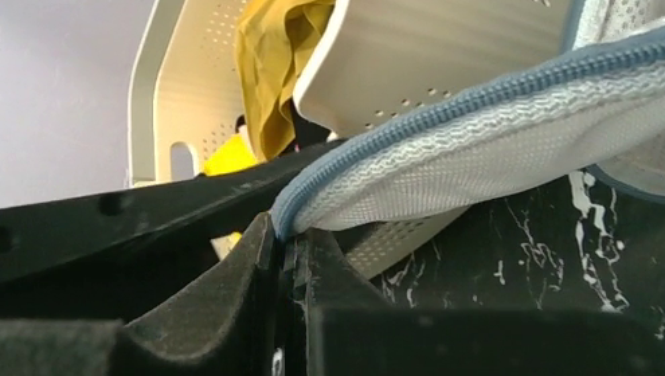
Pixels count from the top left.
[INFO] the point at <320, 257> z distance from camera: 10.9 cm.
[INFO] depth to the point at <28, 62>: 76.4 cm.
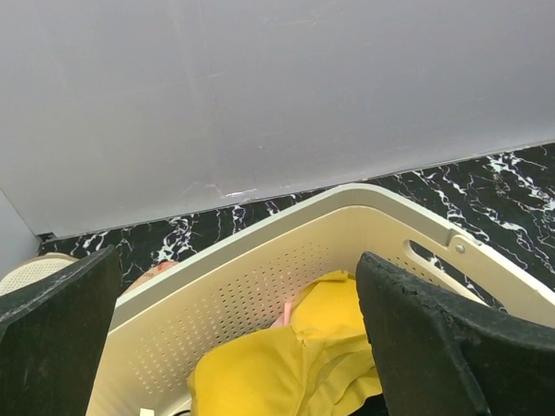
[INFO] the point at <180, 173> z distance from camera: 70.7 cm.
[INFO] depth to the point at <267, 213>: 70.7 cm.
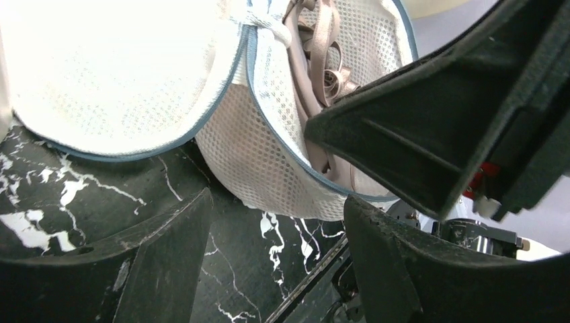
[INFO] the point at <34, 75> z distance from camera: 17.4 cm.
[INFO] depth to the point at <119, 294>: 6.6 cm.
